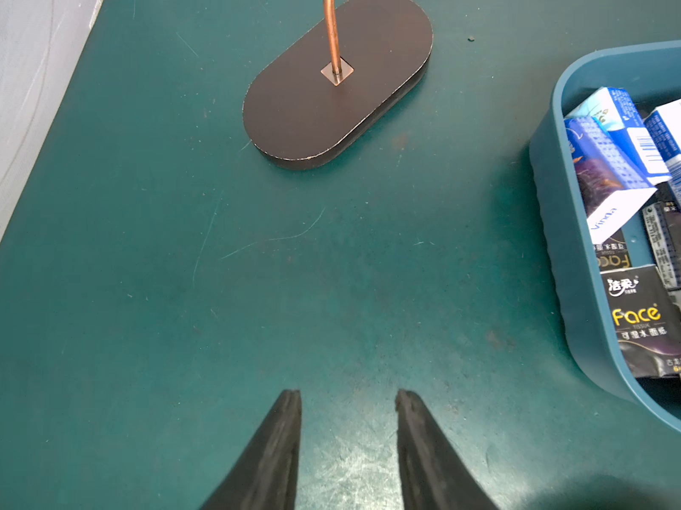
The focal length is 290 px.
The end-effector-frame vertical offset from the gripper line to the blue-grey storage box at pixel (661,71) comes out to 10.3 cm up.
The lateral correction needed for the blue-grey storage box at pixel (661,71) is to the right.
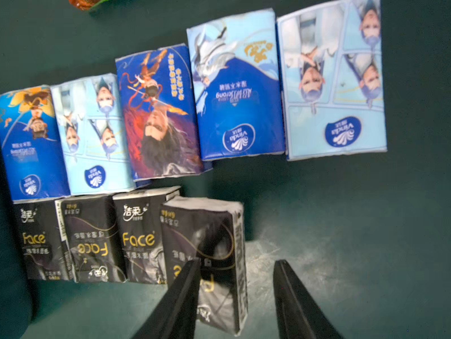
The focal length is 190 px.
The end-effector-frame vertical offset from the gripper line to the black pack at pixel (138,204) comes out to 0.5 cm up.
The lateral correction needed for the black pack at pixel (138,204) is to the left.
